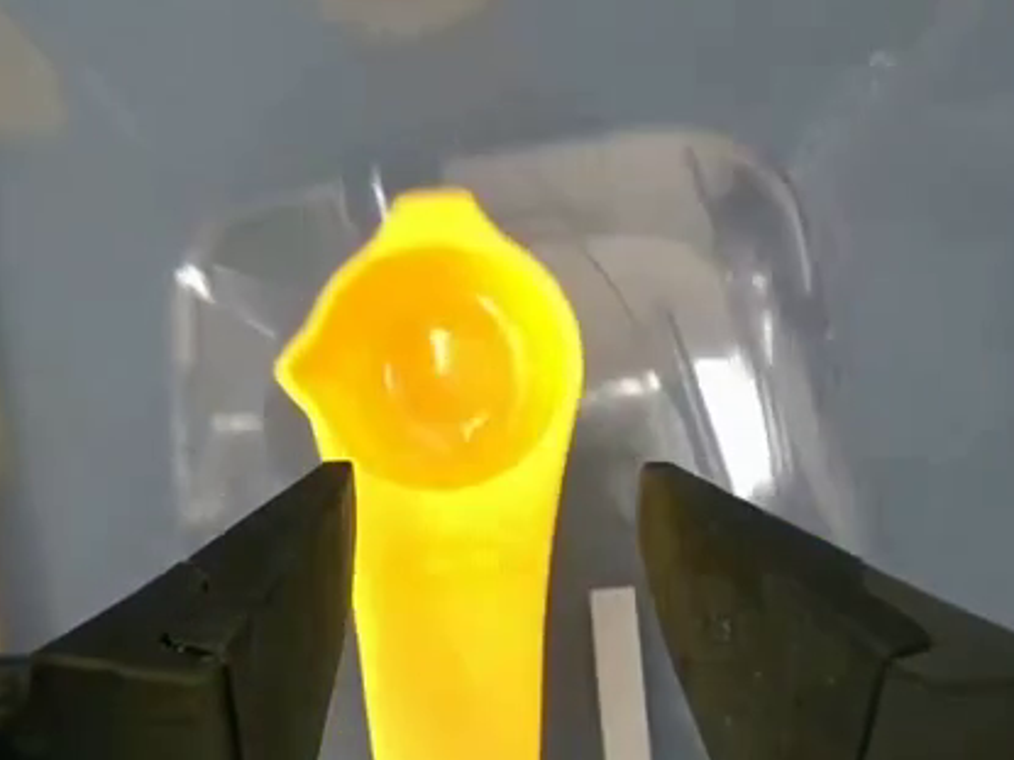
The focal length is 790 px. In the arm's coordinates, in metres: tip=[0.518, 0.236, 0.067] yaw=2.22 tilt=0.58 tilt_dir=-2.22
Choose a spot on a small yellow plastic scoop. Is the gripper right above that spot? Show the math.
Small yellow plastic scoop: at (438, 399)
Going straight down, the gripper lands at: (521, 503)
Gap right in the image: about -0.017 m
Gap up in the image: about 0.022 m
Image right, in the arm's axes = (cos(yaw), sin(yaw)) = (cos(2.22), sin(2.22)) = (-0.605, 0.797)
Image up, in the arm's axes = (-sin(yaw), cos(yaw)) = (-0.797, -0.605)
Move = gap right * image right + gap up * image up = -0.017 * (-0.605, 0.797) + 0.022 * (-0.797, -0.605) = (-0.007, -0.027) m
Goal = tip + move = (0.518, 0.236) + (-0.007, -0.027) = (0.511, 0.209) m
Distance to move = sqrt((-0.007)^2 + (-0.027)^2) = 0.028 m
Lined up (within 0.02 m)? 0.028 >= 0.02, so no
